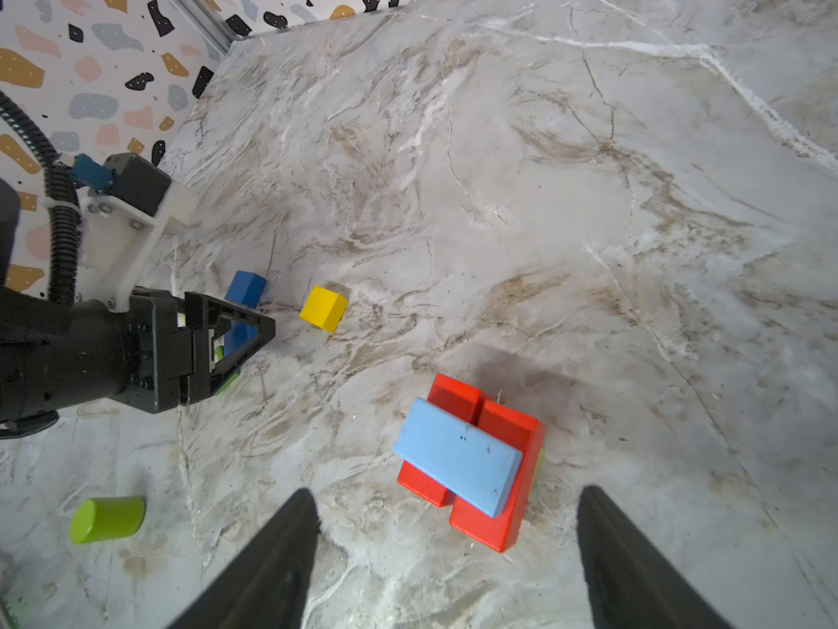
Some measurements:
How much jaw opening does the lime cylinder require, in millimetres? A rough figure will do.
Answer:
32
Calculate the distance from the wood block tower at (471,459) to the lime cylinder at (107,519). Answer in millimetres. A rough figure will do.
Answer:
326
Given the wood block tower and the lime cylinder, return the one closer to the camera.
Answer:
wood block tower
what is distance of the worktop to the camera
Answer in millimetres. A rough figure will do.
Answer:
236
